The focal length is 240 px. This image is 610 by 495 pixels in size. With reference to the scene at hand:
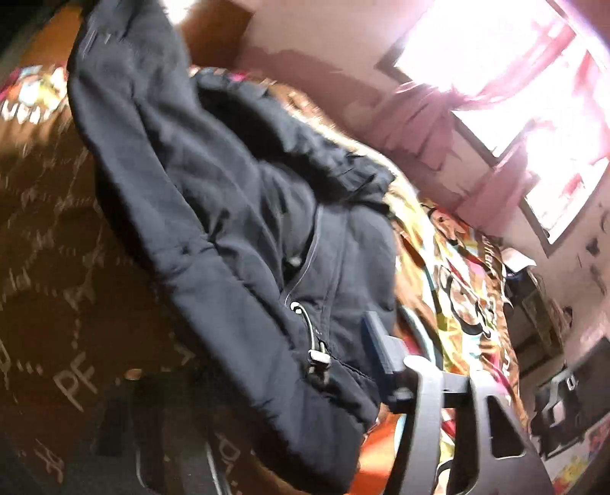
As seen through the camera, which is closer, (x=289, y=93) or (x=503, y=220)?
(x=289, y=93)

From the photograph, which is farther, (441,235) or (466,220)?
(466,220)

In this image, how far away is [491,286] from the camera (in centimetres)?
84.7

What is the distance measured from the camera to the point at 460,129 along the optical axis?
963 millimetres

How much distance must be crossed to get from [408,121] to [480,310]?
37.63 inches

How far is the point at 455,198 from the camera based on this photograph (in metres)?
1.157

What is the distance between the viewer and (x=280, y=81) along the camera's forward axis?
3.798 feet

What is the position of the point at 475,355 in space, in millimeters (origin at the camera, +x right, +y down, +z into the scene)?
(440, 256, 452)

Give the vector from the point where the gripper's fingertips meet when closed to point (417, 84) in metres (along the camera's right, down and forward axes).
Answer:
(0.595, -0.961, 0.768)

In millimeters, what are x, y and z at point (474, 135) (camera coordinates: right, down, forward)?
(959, -695, 946)

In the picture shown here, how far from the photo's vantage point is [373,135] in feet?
3.609

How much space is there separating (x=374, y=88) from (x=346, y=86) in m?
0.161

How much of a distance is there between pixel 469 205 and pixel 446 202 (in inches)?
5.96

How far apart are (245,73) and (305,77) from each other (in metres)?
0.437

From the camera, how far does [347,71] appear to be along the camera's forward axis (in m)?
1.020

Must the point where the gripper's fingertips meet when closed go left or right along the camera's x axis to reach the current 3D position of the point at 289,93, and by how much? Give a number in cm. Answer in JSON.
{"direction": "left", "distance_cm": 8.0}

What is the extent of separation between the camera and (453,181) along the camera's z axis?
1.119m

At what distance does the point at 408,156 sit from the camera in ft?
3.680

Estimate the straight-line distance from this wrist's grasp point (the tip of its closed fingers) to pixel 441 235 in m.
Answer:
1.021

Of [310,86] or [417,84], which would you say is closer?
[417,84]

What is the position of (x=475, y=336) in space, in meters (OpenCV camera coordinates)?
(0.474, 0.224, 0.506)

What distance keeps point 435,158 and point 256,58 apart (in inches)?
50.49

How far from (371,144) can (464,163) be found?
1.854ft

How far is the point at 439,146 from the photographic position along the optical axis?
1027 millimetres
